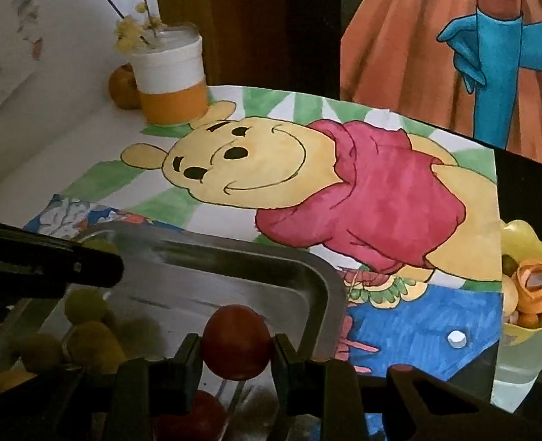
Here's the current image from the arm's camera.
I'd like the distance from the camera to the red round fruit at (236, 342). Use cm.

approximately 13.3 cm

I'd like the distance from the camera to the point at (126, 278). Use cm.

approximately 24.3 cm

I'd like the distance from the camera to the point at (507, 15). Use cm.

approximately 42.1 cm

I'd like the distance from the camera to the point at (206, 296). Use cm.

approximately 23.0 cm

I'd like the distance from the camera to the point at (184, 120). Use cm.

approximately 41.7 cm

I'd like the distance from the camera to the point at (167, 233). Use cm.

approximately 25.9 cm

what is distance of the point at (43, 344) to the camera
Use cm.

approximately 18.2 cm

